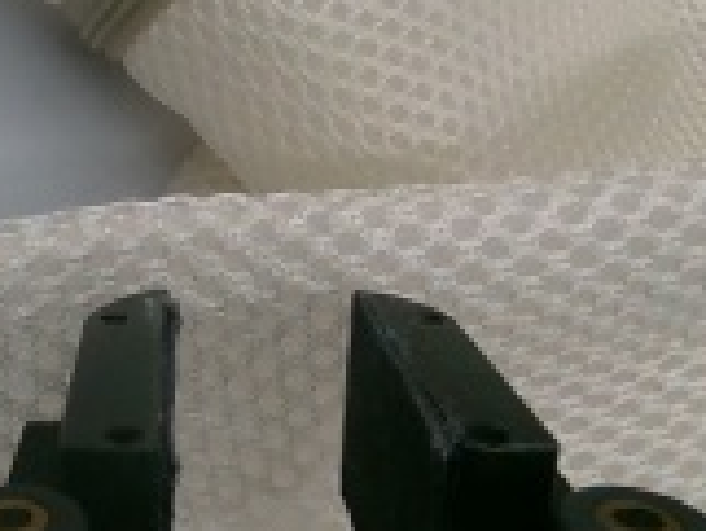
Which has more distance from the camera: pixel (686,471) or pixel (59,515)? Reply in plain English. Pixel (686,471), it's more distant.
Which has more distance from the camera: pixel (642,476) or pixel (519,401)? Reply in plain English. Pixel (642,476), it's more distant.
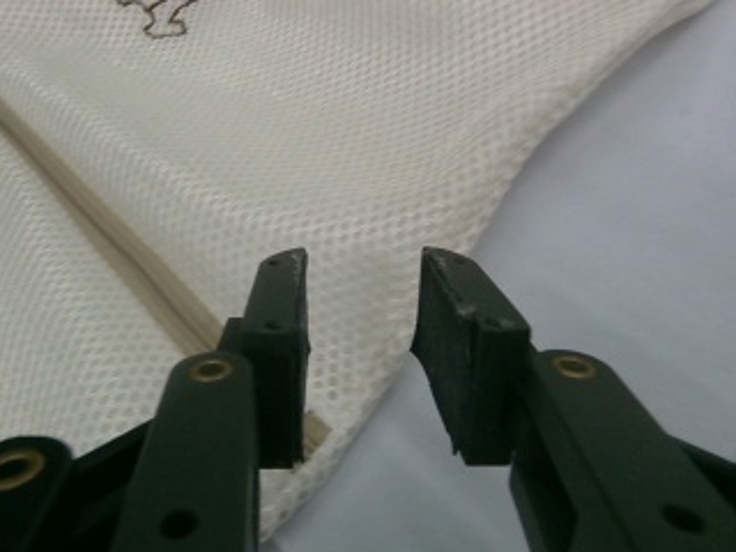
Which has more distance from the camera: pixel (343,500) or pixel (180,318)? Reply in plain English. Pixel (180,318), it's more distant.
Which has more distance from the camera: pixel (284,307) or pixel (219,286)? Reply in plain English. Pixel (219,286), it's more distant.
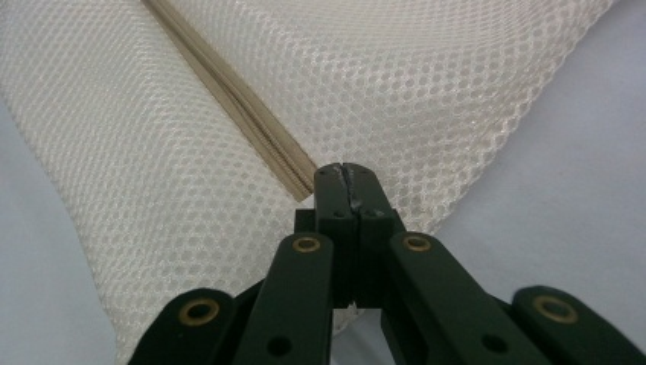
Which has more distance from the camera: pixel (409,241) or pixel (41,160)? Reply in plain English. Pixel (41,160), it's more distant.
